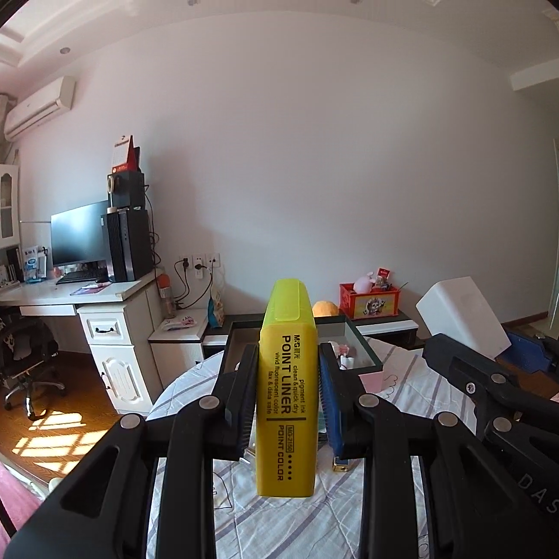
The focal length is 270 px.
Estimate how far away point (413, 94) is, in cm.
138.0
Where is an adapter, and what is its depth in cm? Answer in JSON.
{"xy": [463, 314], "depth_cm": 11.0}
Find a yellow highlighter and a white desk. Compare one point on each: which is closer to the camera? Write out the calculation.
Yellow highlighter: at (288, 387), depth ≈ 9.2 cm
White desk: at (119, 327), depth ≈ 103.8 cm
Compare the depths: 9.2 < 103.8
Closer: yellow highlighter
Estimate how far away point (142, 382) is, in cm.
113.3
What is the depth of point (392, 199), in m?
1.553
